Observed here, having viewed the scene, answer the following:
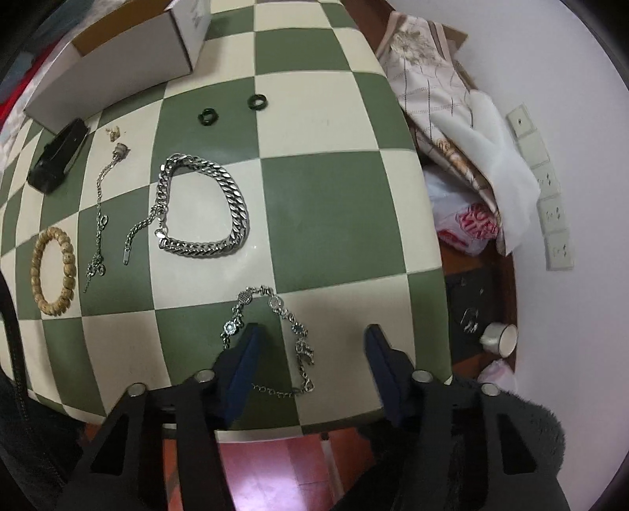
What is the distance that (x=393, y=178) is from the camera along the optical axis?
13.9 cm

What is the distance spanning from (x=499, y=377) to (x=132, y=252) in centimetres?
87.0

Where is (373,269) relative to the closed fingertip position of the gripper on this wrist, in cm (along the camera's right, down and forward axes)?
(3.3, -3.5, 0.4)

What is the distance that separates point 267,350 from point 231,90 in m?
0.177

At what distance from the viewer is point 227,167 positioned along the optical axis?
130 millimetres

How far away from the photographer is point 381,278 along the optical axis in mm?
134

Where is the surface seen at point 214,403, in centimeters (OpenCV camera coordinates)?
(-3.3, 4.6, 6.7)

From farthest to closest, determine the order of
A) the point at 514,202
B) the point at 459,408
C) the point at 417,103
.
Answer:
1. the point at 417,103
2. the point at 514,202
3. the point at 459,408

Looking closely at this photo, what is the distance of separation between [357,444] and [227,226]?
67.5 centimetres

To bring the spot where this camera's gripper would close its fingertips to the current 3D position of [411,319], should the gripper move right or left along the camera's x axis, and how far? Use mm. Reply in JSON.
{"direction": "right", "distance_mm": 57}

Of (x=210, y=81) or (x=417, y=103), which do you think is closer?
(x=210, y=81)

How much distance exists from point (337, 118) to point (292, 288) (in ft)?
0.372

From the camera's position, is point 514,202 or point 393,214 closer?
point 393,214

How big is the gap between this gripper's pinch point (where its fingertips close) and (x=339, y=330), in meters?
0.013

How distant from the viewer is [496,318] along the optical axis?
23.09 inches

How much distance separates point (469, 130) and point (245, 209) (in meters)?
0.489

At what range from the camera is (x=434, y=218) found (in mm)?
521

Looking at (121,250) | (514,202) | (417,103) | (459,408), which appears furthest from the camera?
(417,103)

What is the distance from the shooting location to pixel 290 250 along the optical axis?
0.427 ft

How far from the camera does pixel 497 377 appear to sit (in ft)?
1.728

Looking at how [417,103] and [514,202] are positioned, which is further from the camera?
[417,103]

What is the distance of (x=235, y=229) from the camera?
0.416ft

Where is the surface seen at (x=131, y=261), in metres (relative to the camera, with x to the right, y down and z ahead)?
(-0.113, -0.003, 0.120)

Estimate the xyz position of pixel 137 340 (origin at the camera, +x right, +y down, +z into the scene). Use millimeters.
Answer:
(-110, 46, 117)

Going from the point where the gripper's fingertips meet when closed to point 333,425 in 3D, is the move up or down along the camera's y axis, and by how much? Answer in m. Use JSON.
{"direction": "down", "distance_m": 0.060}

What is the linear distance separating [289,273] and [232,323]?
42mm

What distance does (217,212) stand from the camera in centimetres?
12.8
